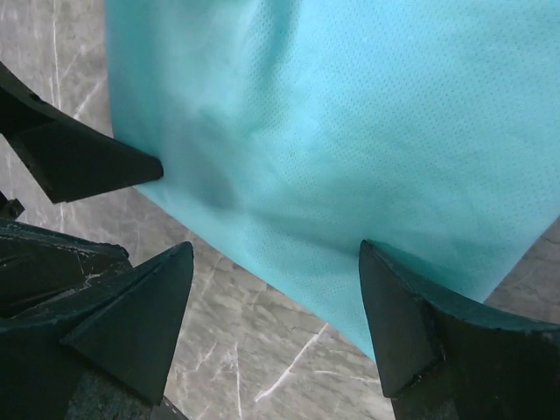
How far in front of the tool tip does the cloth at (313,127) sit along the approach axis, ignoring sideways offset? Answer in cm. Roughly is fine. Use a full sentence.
Depth-wise, along the approach, the cloth at (313,127) lies in front of the fingers by 3 cm.

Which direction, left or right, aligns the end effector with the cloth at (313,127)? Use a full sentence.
Measured against the claw, the cloth at (313,127) lies right.

